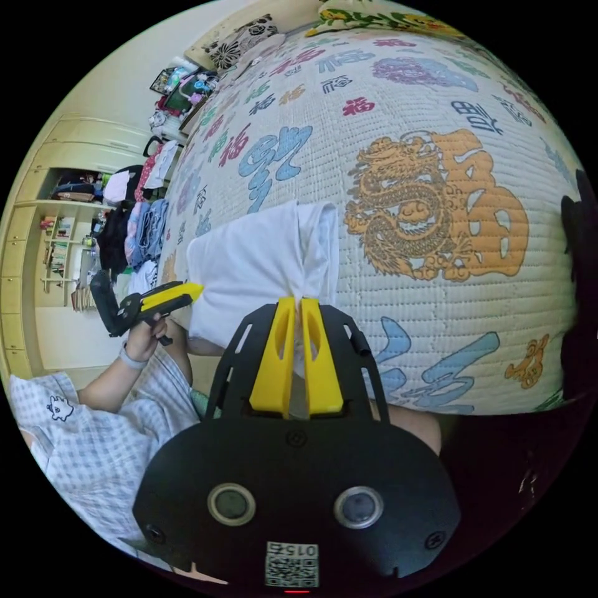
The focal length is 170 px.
What depth does the camera see pixel (268, 263) at? A rough figure will do. 0.17 m
What depth does the camera see pixel (349, 209) at? A rough figure will do. 0.14 m
What depth does the camera see pixel (184, 371) at? A rough figure will do. 0.41 m
What depth does the camera see pixel (320, 202) at? A rough figure will do. 0.15 m
